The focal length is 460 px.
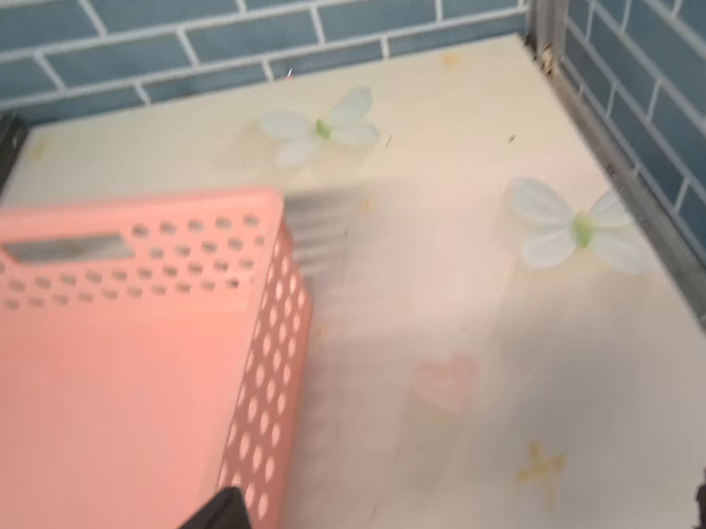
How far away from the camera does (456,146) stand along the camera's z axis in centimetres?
38.2

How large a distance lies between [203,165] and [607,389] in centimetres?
36.1

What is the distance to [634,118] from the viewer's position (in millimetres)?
354

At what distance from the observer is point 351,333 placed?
30.3 cm

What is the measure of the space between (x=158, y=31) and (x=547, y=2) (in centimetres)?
38.0

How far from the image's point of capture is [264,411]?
23.6 centimetres

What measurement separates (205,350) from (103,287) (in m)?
0.073

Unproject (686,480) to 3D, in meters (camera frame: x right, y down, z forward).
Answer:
(0.166, 0.103, 0.205)

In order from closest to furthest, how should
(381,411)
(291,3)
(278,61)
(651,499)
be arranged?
(651,499) < (381,411) < (291,3) < (278,61)

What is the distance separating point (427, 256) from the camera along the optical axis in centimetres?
32.3

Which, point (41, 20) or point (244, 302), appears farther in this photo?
point (41, 20)

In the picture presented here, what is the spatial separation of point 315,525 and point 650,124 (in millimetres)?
355

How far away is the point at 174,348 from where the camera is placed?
12.88 inches

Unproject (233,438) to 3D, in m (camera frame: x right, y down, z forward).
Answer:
(-0.044, 0.063, 0.202)

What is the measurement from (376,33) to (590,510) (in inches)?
16.89

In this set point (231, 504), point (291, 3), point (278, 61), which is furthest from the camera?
point (278, 61)

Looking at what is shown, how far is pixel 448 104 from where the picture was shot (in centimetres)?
41.7

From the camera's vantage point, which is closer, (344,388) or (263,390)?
(263,390)

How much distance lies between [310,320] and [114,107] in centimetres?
36.8

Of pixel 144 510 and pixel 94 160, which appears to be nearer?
pixel 144 510

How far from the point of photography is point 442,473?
24.1cm

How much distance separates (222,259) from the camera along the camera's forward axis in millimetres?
307

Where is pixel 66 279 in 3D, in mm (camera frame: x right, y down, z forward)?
(-168, 7, 332)
